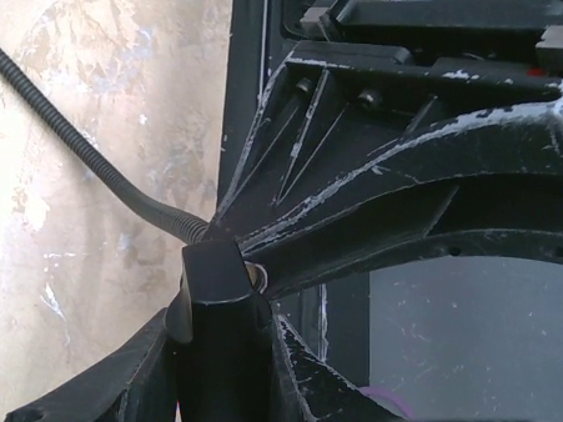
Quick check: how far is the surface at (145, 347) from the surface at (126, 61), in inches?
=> 14.6 inches
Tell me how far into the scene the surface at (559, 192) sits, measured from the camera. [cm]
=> 14.8 centimetres
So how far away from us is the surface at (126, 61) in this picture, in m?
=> 0.423 metres
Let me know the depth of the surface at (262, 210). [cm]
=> 16.5 centimetres
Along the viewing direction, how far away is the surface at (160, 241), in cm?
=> 38.9 centimetres
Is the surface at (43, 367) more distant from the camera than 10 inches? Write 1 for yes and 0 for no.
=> 1
